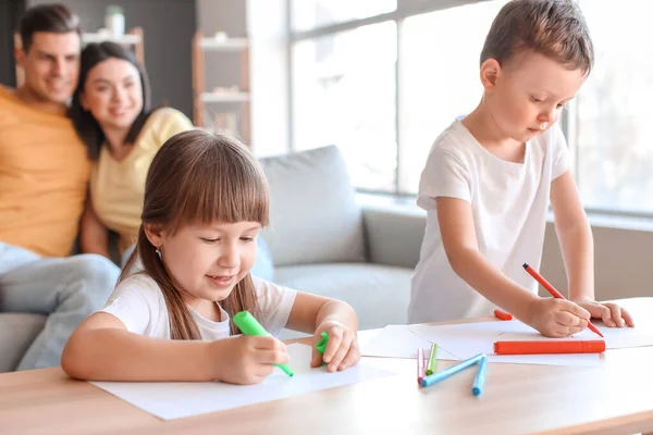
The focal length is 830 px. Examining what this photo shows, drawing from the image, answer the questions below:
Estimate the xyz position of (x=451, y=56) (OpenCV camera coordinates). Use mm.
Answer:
(679, -881, 4496)

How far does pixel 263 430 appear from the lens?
839 mm

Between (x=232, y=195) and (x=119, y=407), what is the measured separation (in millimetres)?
388

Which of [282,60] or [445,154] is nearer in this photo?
[445,154]

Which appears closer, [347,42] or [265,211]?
[265,211]

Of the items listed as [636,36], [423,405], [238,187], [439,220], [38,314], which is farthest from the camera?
[636,36]

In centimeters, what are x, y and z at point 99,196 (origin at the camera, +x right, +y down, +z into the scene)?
(-69, -6, 250)

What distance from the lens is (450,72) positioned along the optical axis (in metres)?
4.52

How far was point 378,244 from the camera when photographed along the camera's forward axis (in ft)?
10.8

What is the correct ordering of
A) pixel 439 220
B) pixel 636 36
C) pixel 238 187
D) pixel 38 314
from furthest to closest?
pixel 636 36 > pixel 38 314 > pixel 439 220 > pixel 238 187

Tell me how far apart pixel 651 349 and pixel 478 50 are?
3.27m

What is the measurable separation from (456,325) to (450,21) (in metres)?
3.39

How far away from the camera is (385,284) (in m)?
2.91

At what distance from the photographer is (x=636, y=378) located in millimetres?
1034

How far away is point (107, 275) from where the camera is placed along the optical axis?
2217 mm

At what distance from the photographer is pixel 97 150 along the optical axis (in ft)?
8.38

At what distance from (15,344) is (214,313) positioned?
1089 millimetres

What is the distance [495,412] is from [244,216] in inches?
19.3

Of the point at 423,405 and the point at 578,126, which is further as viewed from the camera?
the point at 578,126

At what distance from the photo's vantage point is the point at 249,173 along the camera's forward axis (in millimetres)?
1246

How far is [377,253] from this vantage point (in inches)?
130

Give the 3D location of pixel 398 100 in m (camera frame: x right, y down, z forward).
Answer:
(0.42, -0.68, 4.80)

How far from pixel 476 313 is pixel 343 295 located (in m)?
1.13
